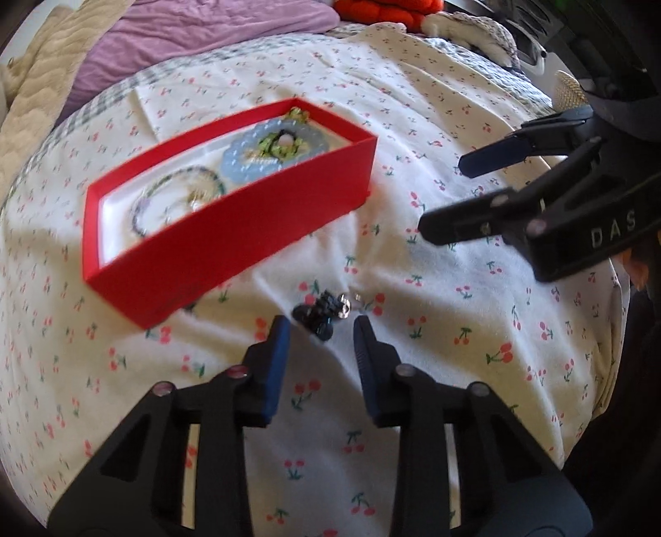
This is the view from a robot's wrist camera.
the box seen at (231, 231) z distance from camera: 4.7 inches
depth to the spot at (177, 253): 4.1 inches
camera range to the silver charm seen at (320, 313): 5.1 inches
